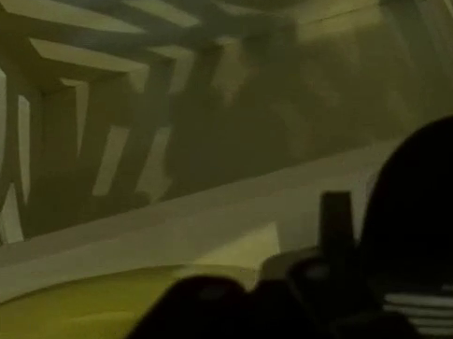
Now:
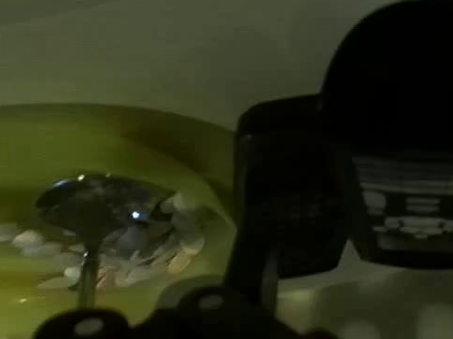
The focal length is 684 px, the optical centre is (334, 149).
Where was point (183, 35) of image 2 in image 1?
[237, 224]
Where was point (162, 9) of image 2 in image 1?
[226, 213]
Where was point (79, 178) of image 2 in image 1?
hidden
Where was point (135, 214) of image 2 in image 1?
hidden
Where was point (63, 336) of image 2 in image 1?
on the gripper
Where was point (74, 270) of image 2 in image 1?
out of view
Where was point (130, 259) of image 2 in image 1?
out of view
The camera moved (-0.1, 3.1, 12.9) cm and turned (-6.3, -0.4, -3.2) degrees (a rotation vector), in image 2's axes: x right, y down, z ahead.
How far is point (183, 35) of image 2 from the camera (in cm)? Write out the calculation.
Match in image 1: (237, 224)
Lens distortion: small
With the camera's turn undone = (237, 224) rotated by (6.3, 0.4, 3.2) degrees = (240, 143)
Parallax in y = 143 - 35 = 108 px
Pixels from centre = 143 - 149 = -6 px
Depth = (focal length * move down - pixels from centre * move ahead) / parallax = (684 * 3.1 - (-6) * 12.9) / 108 = (2120.4 - (-77.4)) / 108 = 2197.8 / 108 = 20.4 cm
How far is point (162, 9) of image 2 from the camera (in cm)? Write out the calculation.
Match in image 1: (226, 213)
Lens distortion: small
With the camera's turn undone = (226, 213) rotated by (6.3, 0.4, 3.2) degrees = (230, 132)
Parallax in y = 132 - 9 = 123 px
Pixels from centre = 132 - 149 = -17 px
Depth = (focal length * move down - pixels from centre * move ahead) / parallax = (684 * 3.1 - (-17) * 12.9) / 123 = (2120.4 - (-219.3)) / 123 = 2339.7 / 123 = 19.0 cm
